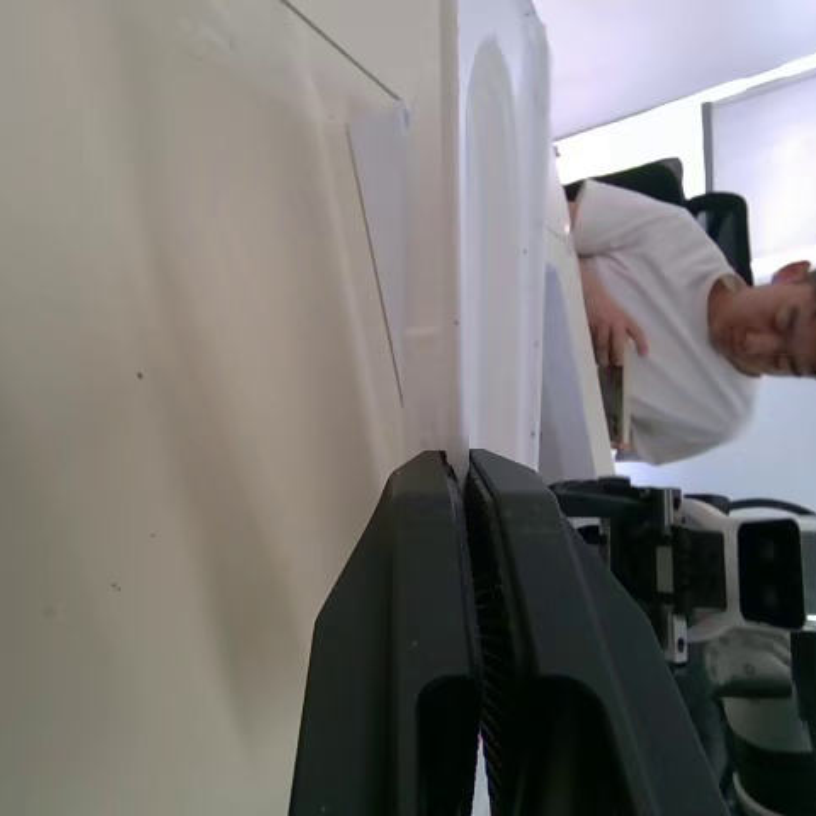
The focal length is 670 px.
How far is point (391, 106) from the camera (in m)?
0.338
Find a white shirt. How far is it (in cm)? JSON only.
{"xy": [648, 247], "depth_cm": 98.7}
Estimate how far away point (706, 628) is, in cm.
28.0
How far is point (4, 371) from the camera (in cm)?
13.0
